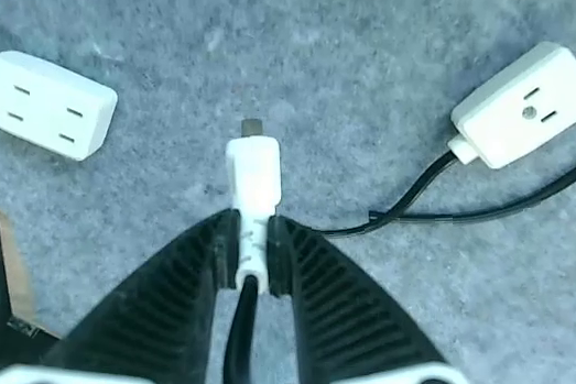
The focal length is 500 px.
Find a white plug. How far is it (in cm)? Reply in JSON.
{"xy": [542, 94], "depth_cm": 19.4}
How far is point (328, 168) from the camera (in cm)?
22.6
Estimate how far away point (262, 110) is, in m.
0.218
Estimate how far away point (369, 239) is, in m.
0.238
